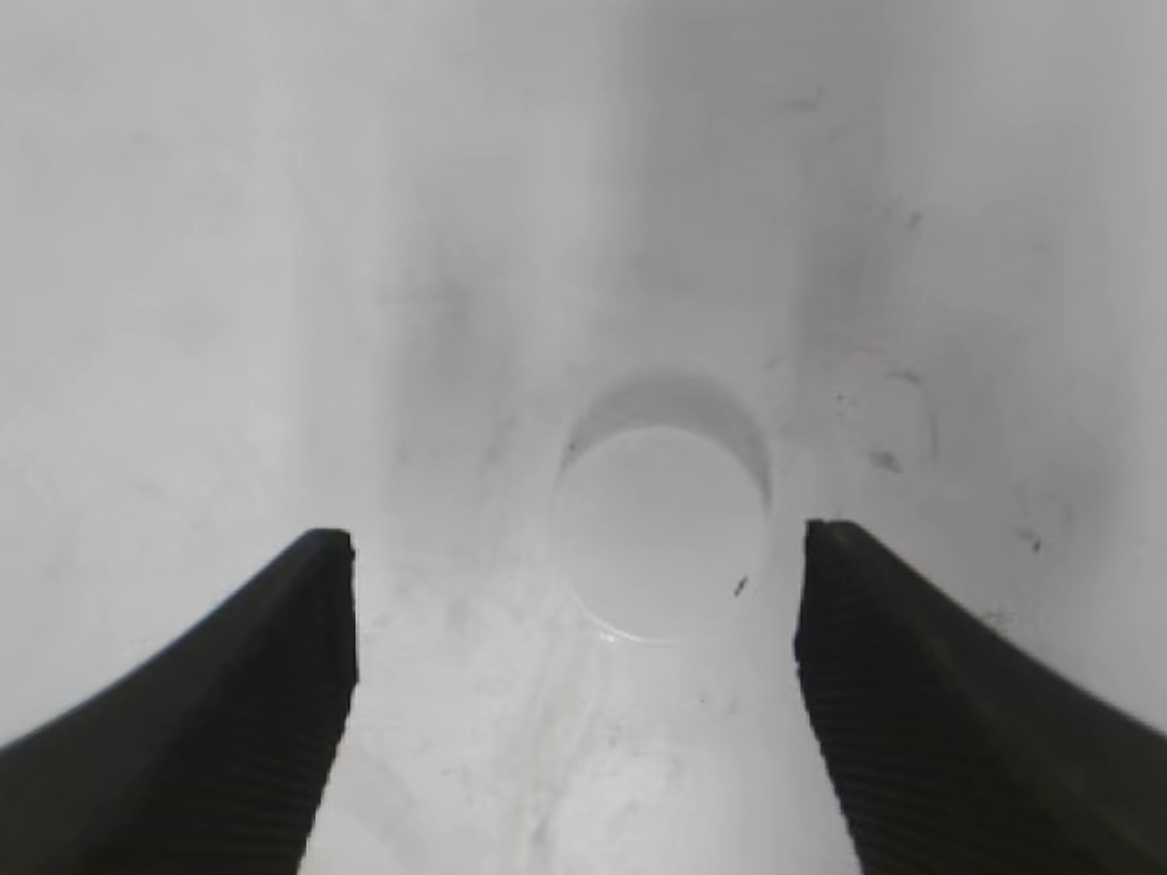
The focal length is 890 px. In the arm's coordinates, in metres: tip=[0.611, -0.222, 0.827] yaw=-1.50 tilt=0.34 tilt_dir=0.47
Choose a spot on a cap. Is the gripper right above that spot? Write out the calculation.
Cap: at (660, 529)
Where the gripper would land: (605, 518)
Error right in the image ≈ 0.010 m
Error up in the image ≈ -0.002 m
Image right, in the arm's axes = (cos(yaw), sin(yaw)) = (cos(-1.50), sin(-1.50)) = (0.071, -0.997)
Image up, in the arm's axes = (-sin(yaw), cos(yaw)) = (0.997, 0.071)
Move = error right · image right + error up · image up = 0.010 · (0.071, -0.997) + (-0.002) · (0.997, 0.071) = (-0.001, -0.010) m
New position = tip + move = (0.611, -0.222) + (-0.001, -0.010) = (0.610, -0.232) m
Length of the move = √((-0.001)² + (-0.010)²) = 0.010 m
Lined up (within 0.02 m)? 0.010 < 0.02, so yes
